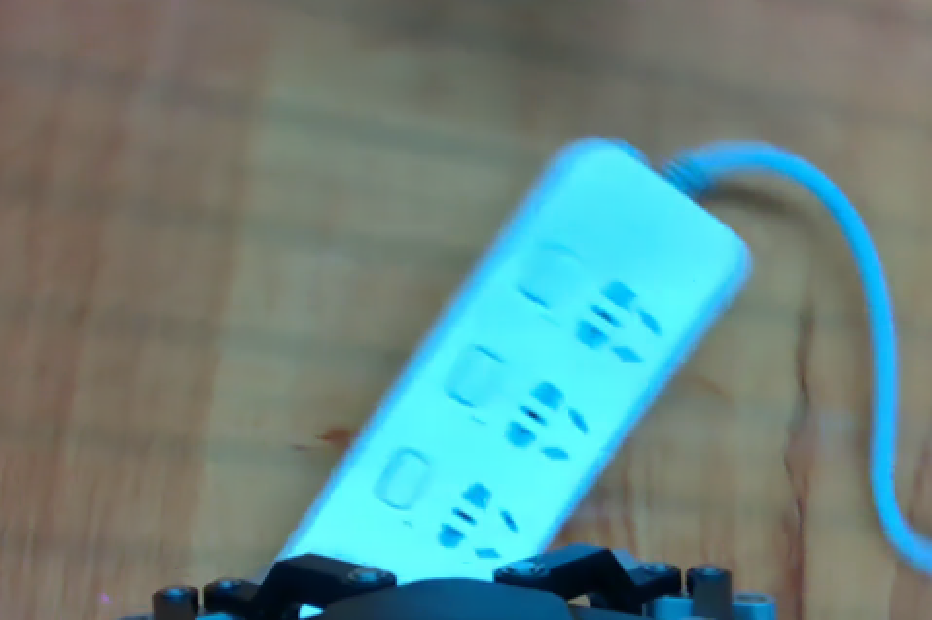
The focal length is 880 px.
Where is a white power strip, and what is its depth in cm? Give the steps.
Position in the image: (609, 275)
Opposite edges: (430, 334), (604, 465)
Size in pixels = √((604 − 430)² + (465 − 334)²) = 218 px
Actual size ≈ 7.6 cm
Distance from the camera = focal length × actual size ÷ size in pixels = 880 × 7.6 ÷ 218 = 30.7 cm
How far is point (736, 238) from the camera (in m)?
0.302
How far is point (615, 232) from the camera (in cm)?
29.7
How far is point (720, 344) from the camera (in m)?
0.337
